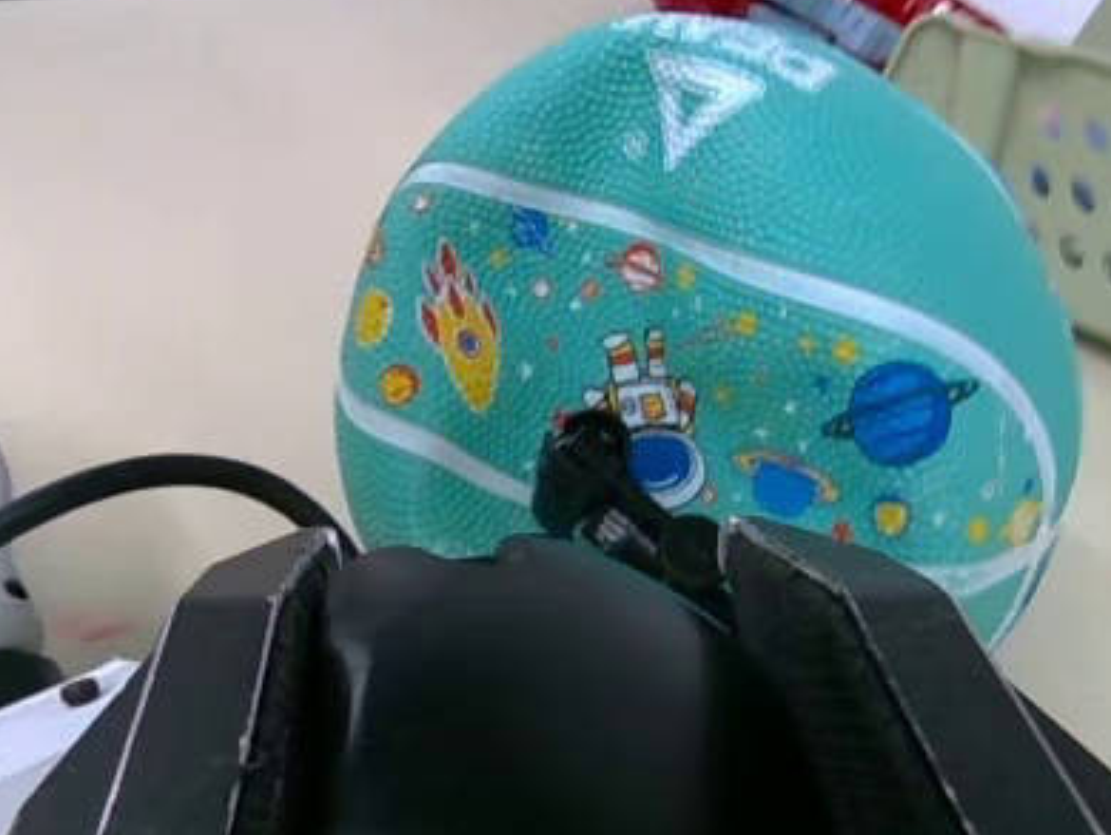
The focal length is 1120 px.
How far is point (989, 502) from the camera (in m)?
0.209
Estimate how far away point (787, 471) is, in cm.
21.8
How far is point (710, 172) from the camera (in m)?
0.216
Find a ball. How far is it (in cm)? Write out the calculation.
Pixel: (690, 229)
Edge pixels: (369, 252), (1075, 365)
Size in the image = √((1075 − 369)² + (365 − 252)²) = 715 px
Real size ≈ 15.0 cm
Distance from the camera = focal length × real size ÷ size in the image = 1120 × 15.0 ÷ 715 = 23.5 cm
